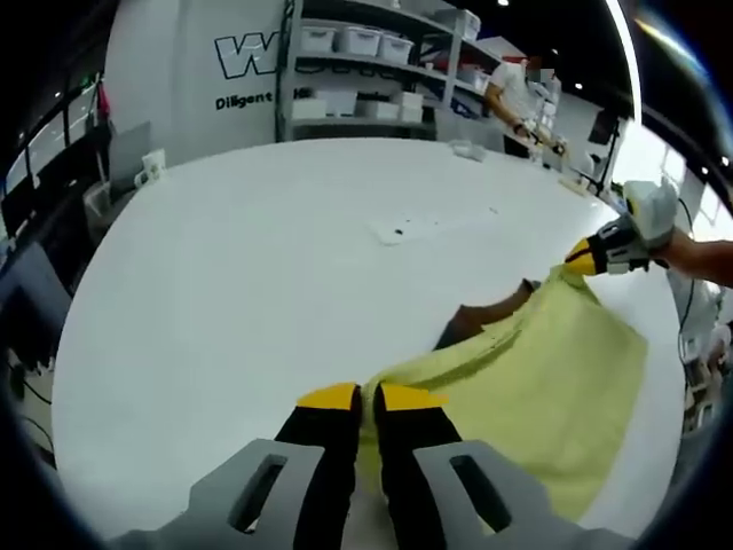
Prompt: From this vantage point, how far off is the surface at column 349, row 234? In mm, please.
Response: 285 millimetres

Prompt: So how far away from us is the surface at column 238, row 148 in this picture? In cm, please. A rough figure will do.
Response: 180 centimetres

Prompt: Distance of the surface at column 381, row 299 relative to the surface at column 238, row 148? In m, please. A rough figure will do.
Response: 2.34 metres

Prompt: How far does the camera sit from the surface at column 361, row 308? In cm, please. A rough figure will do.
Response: 20 centimetres

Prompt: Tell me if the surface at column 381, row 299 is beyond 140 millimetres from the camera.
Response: yes

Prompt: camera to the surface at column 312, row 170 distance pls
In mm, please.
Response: 453 millimetres

